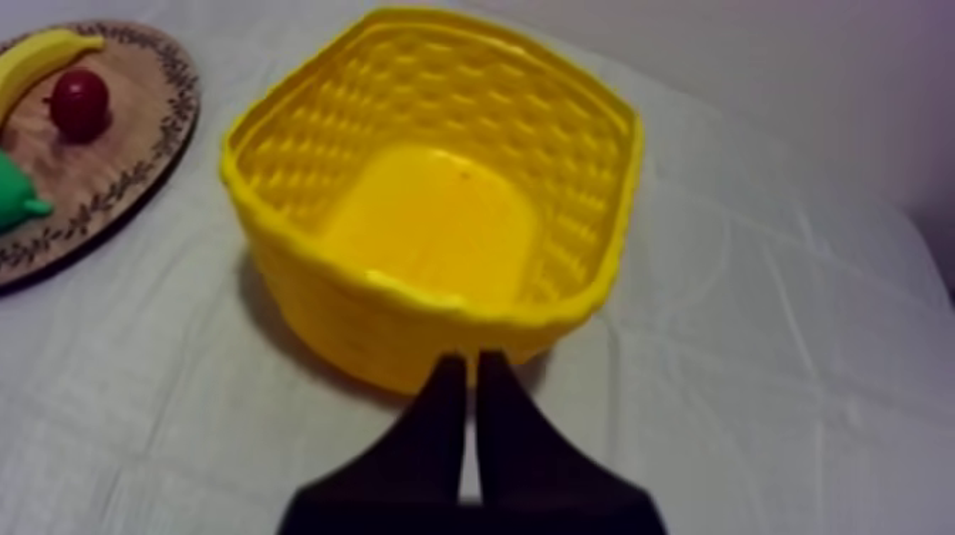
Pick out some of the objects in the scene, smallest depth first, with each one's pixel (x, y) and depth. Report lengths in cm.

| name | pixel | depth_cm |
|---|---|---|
| round wooden tray | [94, 188] | 28.8 |
| red cherry tomato | [78, 103] | 29.0 |
| yellow plastic basket | [429, 184] | 38.2 |
| white tablecloth | [772, 350] | 39.3 |

